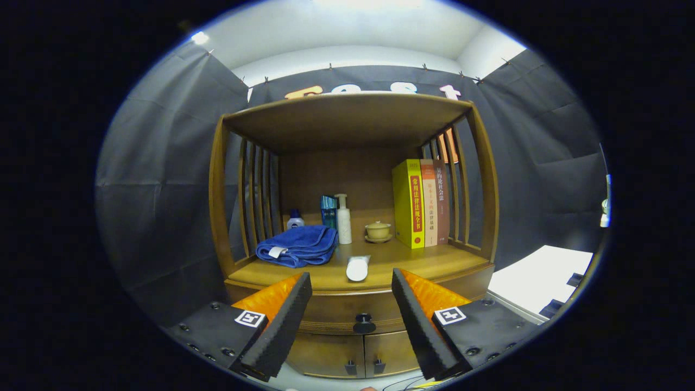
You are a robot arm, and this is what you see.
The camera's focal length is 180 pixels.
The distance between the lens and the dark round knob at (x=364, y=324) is 220 millimetres.
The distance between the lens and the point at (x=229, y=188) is 790 millimetres.
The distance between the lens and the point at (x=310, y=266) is 352 millimetres.
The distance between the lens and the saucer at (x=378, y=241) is 525 millimetres.
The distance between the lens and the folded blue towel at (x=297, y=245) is 372 millimetres.
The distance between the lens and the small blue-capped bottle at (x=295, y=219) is 570 millimetres.
